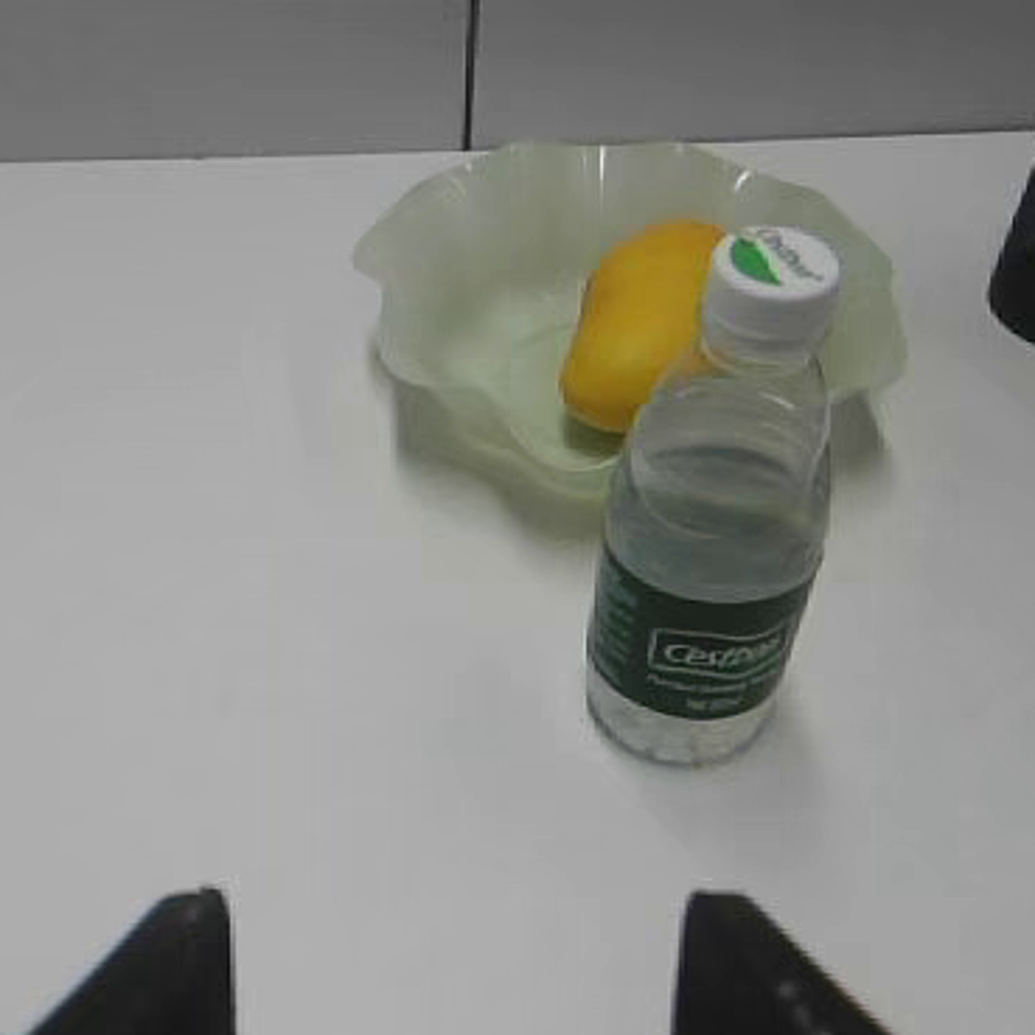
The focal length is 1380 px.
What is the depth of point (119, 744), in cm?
43.9
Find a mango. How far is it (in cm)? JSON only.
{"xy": [640, 295], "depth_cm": 53.0}
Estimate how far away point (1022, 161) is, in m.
0.71
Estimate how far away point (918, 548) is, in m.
0.51
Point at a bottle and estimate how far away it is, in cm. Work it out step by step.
Position in the image: (722, 478)
Edge pixels: (616, 479), (827, 509)
Apparent size = √((827 − 616)² + (509 − 479)²) = 213 px
True size ≈ 5.7 cm
Distance = focal length × true size ÷ apparent size = 1380 × 5.7 ÷ 213 = 36.9 cm
